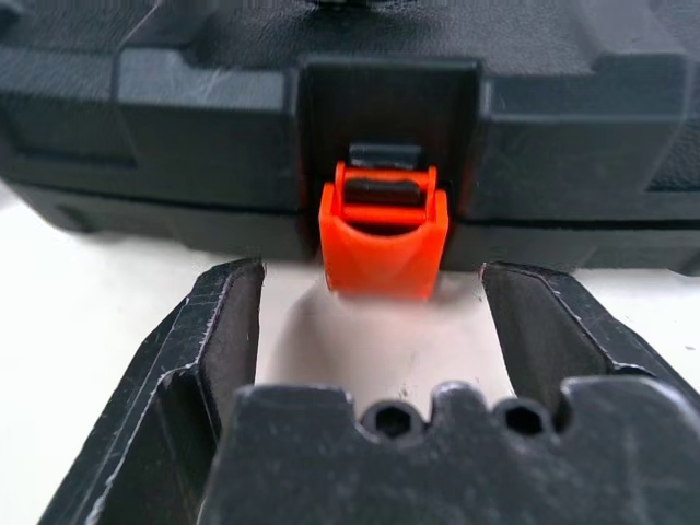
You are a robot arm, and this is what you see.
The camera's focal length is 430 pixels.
Input: Camera distance of the point at (x=132, y=241)?
Output: Seen from the camera, the point at (x=132, y=241) lies at a depth of 0.137 m.
Input: How far from the camera would you say the point at (x=520, y=147) is?
Output: From the viewpoint of this photo, the point at (x=520, y=147) is 0.079 m away.
Input: Depth order question: does the point at (x=594, y=97) come after the point at (x=132, y=224) going away from the camera?
Output: no
Input: Need depth of the point at (x=549, y=362) from the camera.
Output: The image puts the point at (x=549, y=362) at a depth of 0.075 m.
Input: Which one is closer up, the point at (x=499, y=221) or the point at (x=189, y=432)?
Output: Between the point at (x=499, y=221) and the point at (x=189, y=432), the lens is nearest to the point at (x=189, y=432).
Input: How far does the point at (x=499, y=221) sit from the point at (x=132, y=224)?
Output: The vector from the point at (x=132, y=224) to the point at (x=499, y=221) has a length of 0.099 m.
Input: Distance, the point at (x=132, y=241) to the point at (x=594, y=97)?
Output: The 3D distance between the point at (x=132, y=241) and the point at (x=594, y=97) comes to 0.129 m.
Input: What distance separates the point at (x=189, y=432) from the point at (x=549, y=362)?
Output: The straight-line distance between the point at (x=189, y=432) and the point at (x=549, y=362) is 0.060 m.
